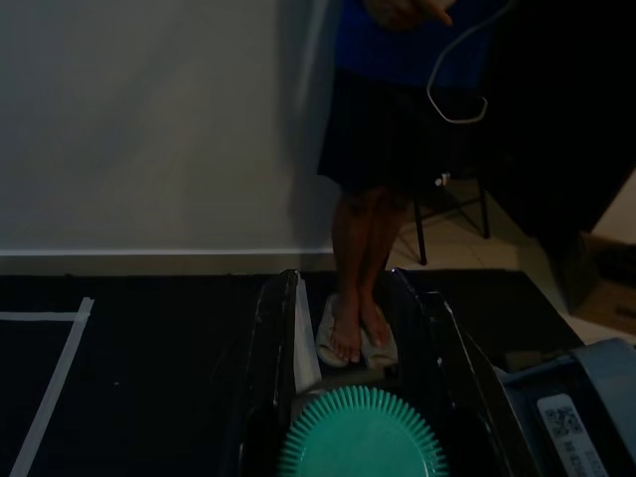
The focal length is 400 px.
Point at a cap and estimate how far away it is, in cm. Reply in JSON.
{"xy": [363, 436], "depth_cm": 6.8}
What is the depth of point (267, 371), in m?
0.072
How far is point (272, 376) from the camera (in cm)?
7.2
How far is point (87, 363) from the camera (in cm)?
110.3
